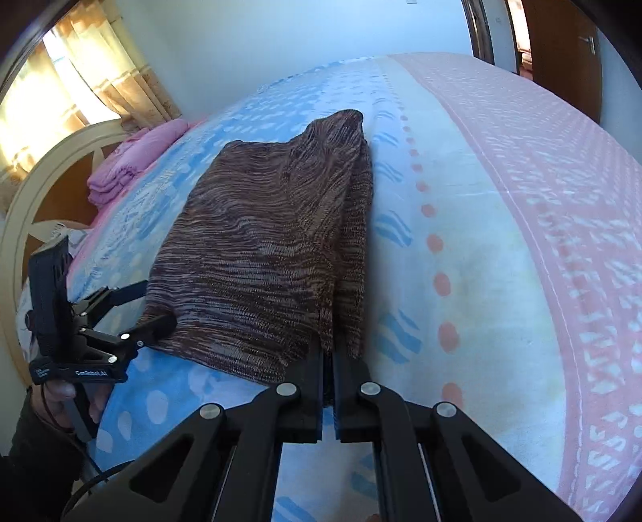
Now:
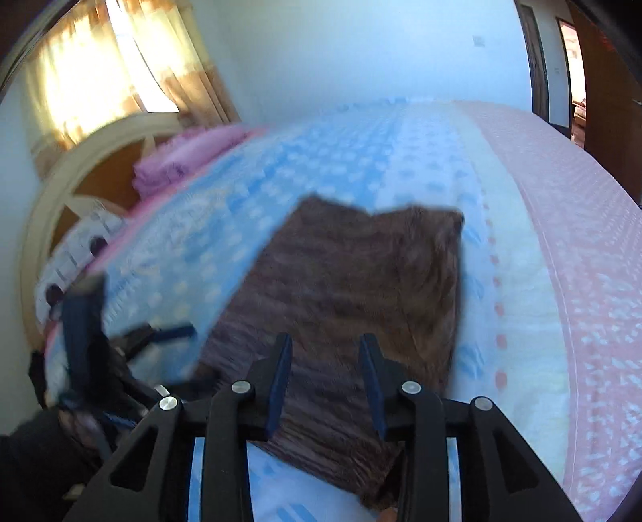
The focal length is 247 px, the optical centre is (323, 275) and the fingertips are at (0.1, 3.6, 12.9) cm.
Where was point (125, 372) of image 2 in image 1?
[88, 328]
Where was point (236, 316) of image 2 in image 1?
[167, 249]
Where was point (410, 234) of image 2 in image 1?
[307, 144]
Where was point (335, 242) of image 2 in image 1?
[246, 172]
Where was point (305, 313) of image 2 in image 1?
[220, 228]
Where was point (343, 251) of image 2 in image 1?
[251, 177]
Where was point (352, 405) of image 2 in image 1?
[271, 304]
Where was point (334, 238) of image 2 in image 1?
[247, 170]
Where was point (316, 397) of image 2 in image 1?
[237, 301]
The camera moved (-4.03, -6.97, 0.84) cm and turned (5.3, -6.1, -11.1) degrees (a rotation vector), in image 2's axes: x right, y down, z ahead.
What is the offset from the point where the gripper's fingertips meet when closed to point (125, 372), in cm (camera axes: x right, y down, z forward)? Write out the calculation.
In image 1: (88, 328)
Lens distortion: too large to triangulate
Depth ≈ 15.6 cm
Right of the camera ≈ -17.9 cm
Down from the camera ≈ 8.7 cm
Offset = (right, down, depth) − fingertips = (-17.9, 8.7, 15.6) − (0.1, 3.6, 12.9) = (-18.0, 5.1, 2.7) cm
Between the fingers? no
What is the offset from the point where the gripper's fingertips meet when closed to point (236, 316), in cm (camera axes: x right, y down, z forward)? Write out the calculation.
In image 1: (167, 249)
Lens distortion: too large to triangulate
Depth ≈ 24.1 cm
Right of the camera ≈ -9.0 cm
Down from the camera ≈ 4.1 cm
Offset = (right, down, depth) − fingertips = (-9.0, 4.1, 24.1) − (0.1, 3.6, 12.9) = (-9.1, 0.5, 11.2) cm
Between the fingers? no
